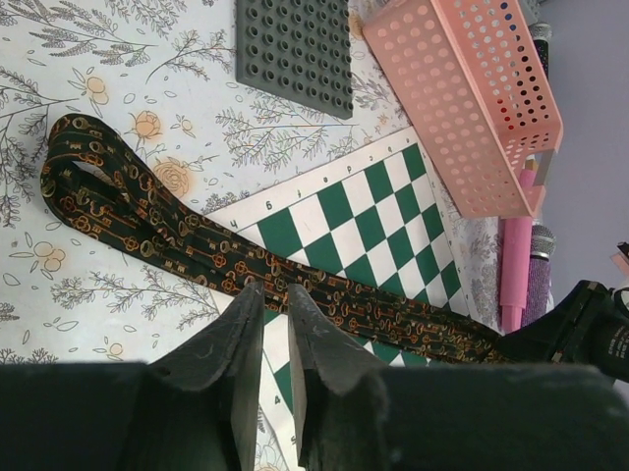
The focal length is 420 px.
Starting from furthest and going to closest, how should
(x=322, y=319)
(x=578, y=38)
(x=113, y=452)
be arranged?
(x=578, y=38)
(x=322, y=319)
(x=113, y=452)

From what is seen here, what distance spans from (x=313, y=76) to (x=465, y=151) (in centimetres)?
20.6

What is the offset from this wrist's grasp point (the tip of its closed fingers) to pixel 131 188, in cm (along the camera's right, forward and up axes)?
(-9.1, 8.8, 4.7)

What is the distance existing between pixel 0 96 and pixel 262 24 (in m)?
0.21

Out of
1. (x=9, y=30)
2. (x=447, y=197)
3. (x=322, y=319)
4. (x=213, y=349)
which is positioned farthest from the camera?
(x=447, y=197)

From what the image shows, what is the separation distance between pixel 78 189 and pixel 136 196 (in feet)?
0.10

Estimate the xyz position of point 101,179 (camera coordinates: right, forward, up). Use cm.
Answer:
(-12.6, 23.9, 3.3)

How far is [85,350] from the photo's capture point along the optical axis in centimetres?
23.3

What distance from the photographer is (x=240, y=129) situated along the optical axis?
0.33 metres

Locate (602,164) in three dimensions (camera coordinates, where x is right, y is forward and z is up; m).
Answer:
(0.467, 0.723, 0.116)

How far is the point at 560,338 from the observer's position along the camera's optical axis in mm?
427

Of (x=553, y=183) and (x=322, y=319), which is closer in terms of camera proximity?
(x=322, y=319)

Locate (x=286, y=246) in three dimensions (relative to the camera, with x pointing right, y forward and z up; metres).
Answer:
(-0.024, 0.346, -0.009)

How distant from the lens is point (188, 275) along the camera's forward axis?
27.7cm

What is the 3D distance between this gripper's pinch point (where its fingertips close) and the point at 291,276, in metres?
0.18

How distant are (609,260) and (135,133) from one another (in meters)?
0.76

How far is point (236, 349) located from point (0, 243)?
19.5 cm

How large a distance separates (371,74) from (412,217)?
16.1 cm

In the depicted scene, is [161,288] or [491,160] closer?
[161,288]

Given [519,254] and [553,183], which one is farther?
[553,183]

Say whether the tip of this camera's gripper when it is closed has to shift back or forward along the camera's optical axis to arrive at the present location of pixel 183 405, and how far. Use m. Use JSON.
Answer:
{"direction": "back", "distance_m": 0.105}

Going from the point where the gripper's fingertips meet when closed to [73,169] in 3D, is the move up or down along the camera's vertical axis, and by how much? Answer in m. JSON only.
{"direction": "up", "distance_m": 0.058}

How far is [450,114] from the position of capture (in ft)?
1.52

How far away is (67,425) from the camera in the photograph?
0.096ft

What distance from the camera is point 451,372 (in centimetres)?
3.4

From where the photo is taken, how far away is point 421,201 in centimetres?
49.4

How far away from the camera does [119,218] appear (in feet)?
0.81
